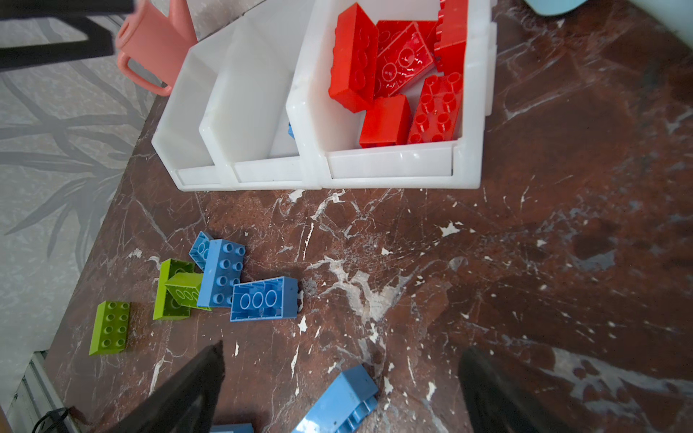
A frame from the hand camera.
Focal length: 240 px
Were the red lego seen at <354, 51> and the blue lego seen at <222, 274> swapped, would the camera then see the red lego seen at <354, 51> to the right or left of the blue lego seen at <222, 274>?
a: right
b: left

b

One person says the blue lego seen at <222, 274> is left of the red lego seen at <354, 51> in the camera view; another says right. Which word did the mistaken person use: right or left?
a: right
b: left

a

